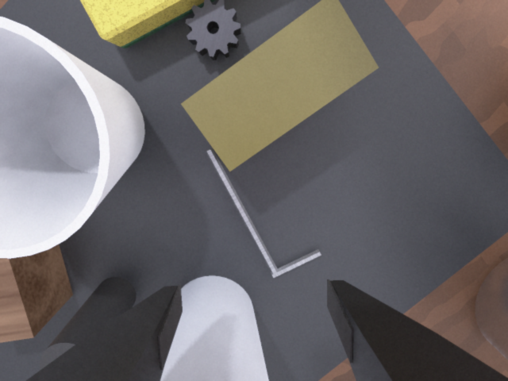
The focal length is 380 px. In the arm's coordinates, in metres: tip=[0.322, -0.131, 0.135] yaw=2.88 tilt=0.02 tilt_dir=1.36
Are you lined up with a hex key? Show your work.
Hex key: at (251, 225)
Going straight down, the gripper lands at: (251, 211)
Error right in the picture ≈ -0.001 m
Error up in the picture ≈ -0.008 m
Picture right, in the arm's axes = (cos(yaw), sin(yaw)) = (cos(2.88), sin(2.88)) = (-0.966, 0.259)
Picture up, in the arm's axes = (-sin(yaw), cos(yaw)) = (-0.259, -0.966)
Move = error right · picture right + error up · picture up = -0.001 · (-0.966, 0.259) + (-0.008) · (-0.259, -0.966) = (0.003, 0.007) m
New position = tip + move = (0.322, -0.131) + (0.003, 0.007) = (0.325, -0.124) m
Distance to move = √(0.003² + 0.007²) = 0.008 m
Lined up (within 0.02 m)? 0.008 < 0.02, so yes
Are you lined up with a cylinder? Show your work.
Cylinder: at (92, 316)
Going straight down, the gripper lands at: (251, 211)
Error right in the picture ≈ -0.079 m
Error up in the picture ≈ -0.038 m
Picture right, in the arm's axes = (cos(yaw), sin(yaw)) = (cos(2.88), sin(2.88)) = (-0.966, 0.259)
Picture up, in the arm's axes = (-sin(yaw), cos(yaw)) = (-0.259, -0.966)
Move = error right · picture right + error up · picture up = -0.079 · (-0.966, 0.259) + (-0.038) · (-0.259, -0.966) = (0.086, 0.016) m
New position = tip + move = (0.322, -0.131) + (0.086, 0.016) = (0.408, -0.115) m
Distance to move = √(0.086² + 0.016²) = 0.087 m
Lined up (within 0.02 m)? 0.087 ≥ 0.02, so no
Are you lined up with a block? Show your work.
Block: at (281, 82)
Going straight down, the gripper lands at: (251, 211)
Error right in the picture ≈ 0.013 m
Error up in the picture ≈ 0.068 m
Picture right, in the arm's axes = (cos(yaw), sin(yaw)) = (cos(2.88), sin(2.88)) = (-0.966, 0.259)
Picture up, in the arm's axes = (-sin(yaw), cos(yaw)) = (-0.259, -0.966)
Move = error right · picture right + error up · picture up = 0.013 · (-0.966, 0.259) + 0.068 · (-0.259, -0.966) = (-0.030, -0.062) m
New position = tip + move = (0.322, -0.131) + (-0.030, -0.062) = (0.292, -0.193) m
Distance to move = √((-0.030)² + (-0.062)²) = 0.069 m
Lined up (within 0.02 m)? 0.069 ≥ 0.02, so no
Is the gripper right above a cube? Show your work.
Cube: at (31, 293)
Going straight down, the gripper lands at: (251, 211)
Error right in the picture ≈ -0.110 m
Error up in the picture ≈ -0.029 m
Picture right, in the arm's axes = (cos(yaw), sin(yaw)) = (cos(2.88), sin(2.88)) = (-0.966, 0.259)
Picture up, in the arm's axes = (-sin(yaw), cos(yaw)) = (-0.259, -0.966)
Move = error right · picture right + error up · picture up = -0.110 · (-0.966, 0.259) + (-0.029) · (-0.259, -0.966) = (0.114, 0.000) m
New position = tip + move = (0.322, -0.131) + (0.114, 0.000) = (0.436, -0.131) m
Distance to move = √(0.114² + 0.000²) = 0.114 m
Lined up (within 0.02 m)? 0.114 ≥ 0.02, so no
